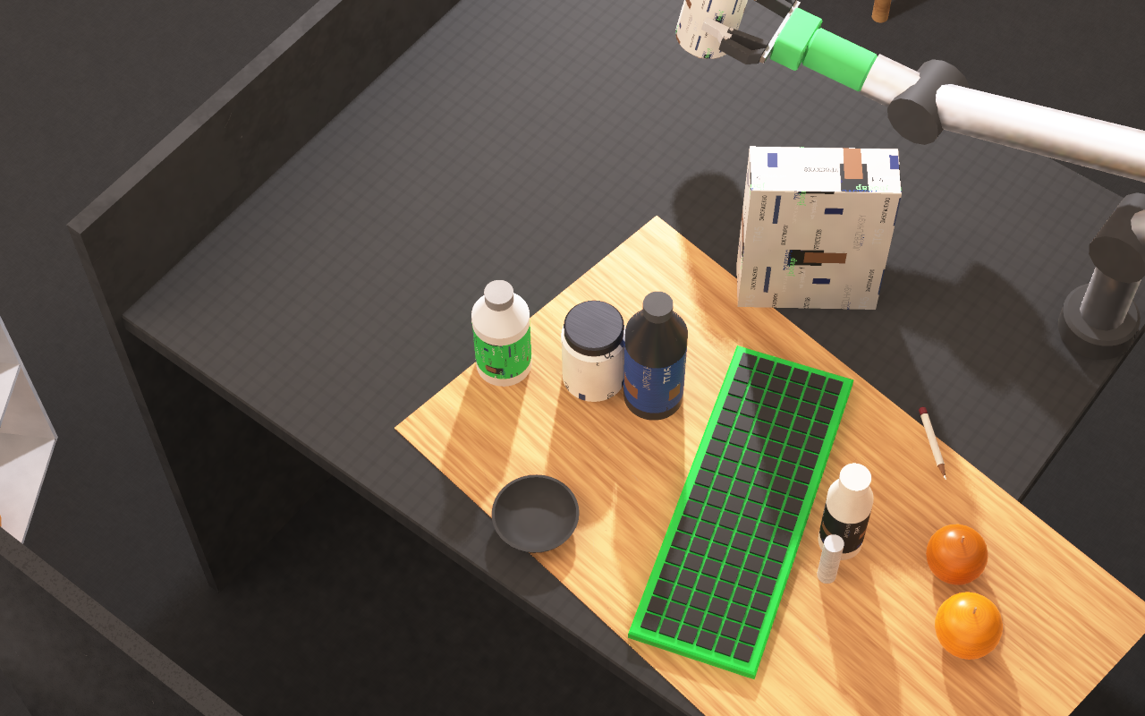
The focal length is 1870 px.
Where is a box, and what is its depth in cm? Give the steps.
Pixel: (817, 226)
Endpoints: (740, 226), (893, 229)
Span in pixels = √((893 - 740)² + (229 - 226)²) = 153 px
Real span ≈ 15.6 cm
Depth = focal length · real span / span in pixels = 1870 · 15.6 / 153 = 190.7 cm
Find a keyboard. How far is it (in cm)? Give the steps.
Pixel: (742, 513)
Endpoints: (683, 489), (803, 529)
Span in pixels = √((803 - 683)² + (529 - 489)²) = 126 px
Real span ≈ 12.9 cm
Depth = focal length · real span / span in pixels = 1870 · 12.9 / 126 = 191.5 cm
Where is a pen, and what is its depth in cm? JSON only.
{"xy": [932, 439], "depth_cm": 195.4}
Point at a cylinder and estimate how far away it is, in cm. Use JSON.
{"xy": [830, 558], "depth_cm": 182.8}
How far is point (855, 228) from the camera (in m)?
1.928
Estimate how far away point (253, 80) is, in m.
2.031
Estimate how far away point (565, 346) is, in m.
1.929
